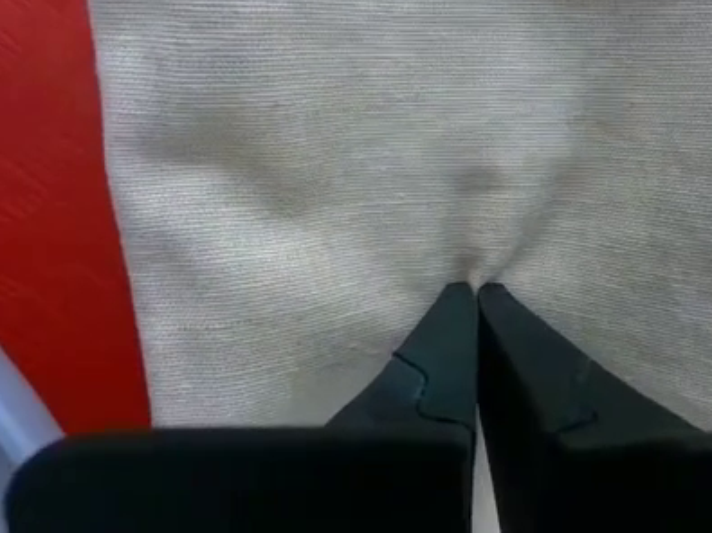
Q1. Point to a napkin, then give the depth in inches.
A1. column 474, row 83, 4.1 in

